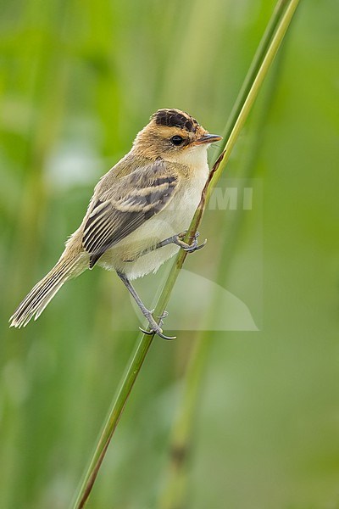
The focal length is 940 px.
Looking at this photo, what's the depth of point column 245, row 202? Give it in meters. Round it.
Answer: 0.36 meters
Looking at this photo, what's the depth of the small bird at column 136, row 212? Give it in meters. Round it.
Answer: 0.34 meters
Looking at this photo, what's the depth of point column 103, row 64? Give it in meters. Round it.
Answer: 0.39 meters
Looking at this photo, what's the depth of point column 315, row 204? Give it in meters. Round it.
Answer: 0.38 meters
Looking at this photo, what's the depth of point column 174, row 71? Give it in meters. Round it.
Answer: 0.37 meters
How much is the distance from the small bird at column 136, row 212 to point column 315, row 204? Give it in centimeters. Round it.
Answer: 8 centimeters
